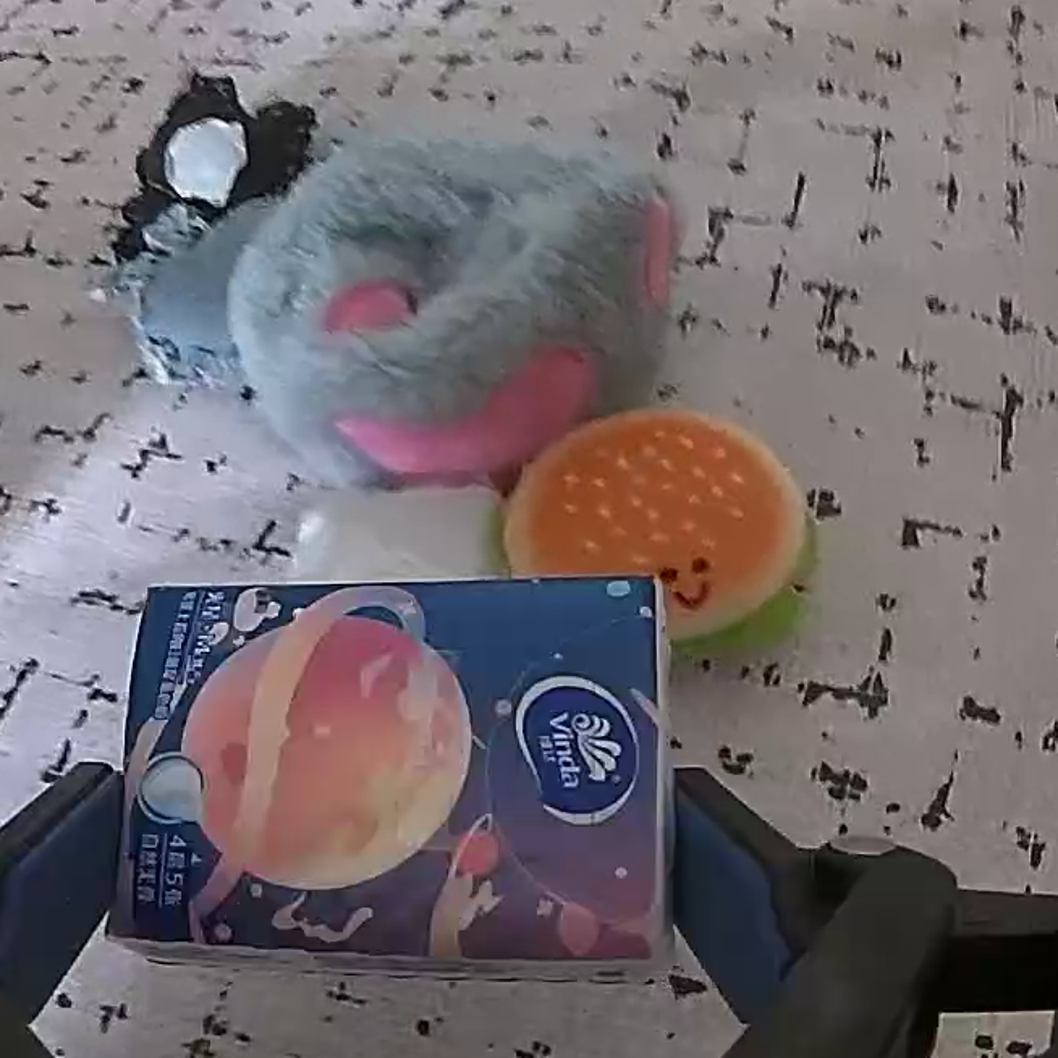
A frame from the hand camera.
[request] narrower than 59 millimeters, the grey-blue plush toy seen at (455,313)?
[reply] No.
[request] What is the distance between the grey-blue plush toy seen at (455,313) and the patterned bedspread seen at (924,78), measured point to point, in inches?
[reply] 8.4 inches.
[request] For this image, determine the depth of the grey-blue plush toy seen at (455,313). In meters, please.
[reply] 0.227 meters.
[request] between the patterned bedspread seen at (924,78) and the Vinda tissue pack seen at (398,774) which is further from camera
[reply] The patterned bedspread.
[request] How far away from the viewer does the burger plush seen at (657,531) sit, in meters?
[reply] 0.224 meters.
